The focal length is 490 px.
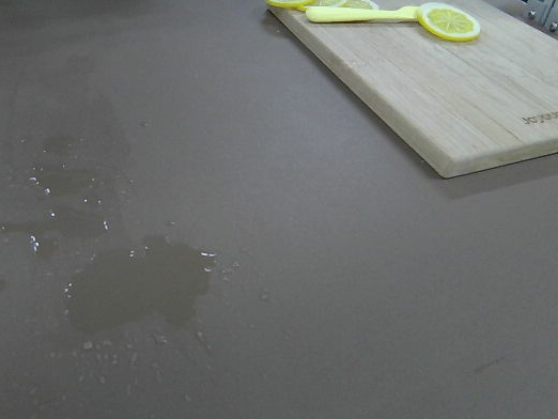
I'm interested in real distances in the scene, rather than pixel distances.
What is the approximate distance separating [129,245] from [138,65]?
0.730 feet

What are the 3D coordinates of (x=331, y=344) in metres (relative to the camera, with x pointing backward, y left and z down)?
(-0.239, -0.025, 0.065)

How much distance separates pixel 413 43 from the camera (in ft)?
1.543

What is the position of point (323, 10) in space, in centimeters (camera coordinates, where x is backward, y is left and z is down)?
(-49.0, -4.4, -19.8)

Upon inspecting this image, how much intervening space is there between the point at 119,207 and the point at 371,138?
19.2cm

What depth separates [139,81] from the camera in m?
0.414

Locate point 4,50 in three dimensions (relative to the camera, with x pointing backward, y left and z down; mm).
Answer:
(-438, 250, -145)

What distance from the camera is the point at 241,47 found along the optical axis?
1.571 ft

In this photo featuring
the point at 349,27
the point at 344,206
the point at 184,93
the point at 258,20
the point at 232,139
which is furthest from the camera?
the point at 258,20

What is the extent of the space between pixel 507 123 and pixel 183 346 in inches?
11.27

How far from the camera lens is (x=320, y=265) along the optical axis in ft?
0.905

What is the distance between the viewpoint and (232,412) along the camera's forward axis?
0.210m

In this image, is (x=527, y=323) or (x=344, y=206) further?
(x=344, y=206)

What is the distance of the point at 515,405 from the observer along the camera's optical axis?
0.736 ft

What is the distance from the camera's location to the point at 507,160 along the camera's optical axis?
356 millimetres

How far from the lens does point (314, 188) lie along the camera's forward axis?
0.326 meters

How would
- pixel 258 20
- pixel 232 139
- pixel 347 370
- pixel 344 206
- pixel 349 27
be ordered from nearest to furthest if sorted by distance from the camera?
pixel 347 370 < pixel 344 206 < pixel 232 139 < pixel 349 27 < pixel 258 20

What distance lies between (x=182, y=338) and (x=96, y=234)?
8.7 centimetres

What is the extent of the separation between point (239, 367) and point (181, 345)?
0.097 feet

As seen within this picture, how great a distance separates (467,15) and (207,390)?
457 millimetres

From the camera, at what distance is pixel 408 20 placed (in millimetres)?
505

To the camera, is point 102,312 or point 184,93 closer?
point 102,312
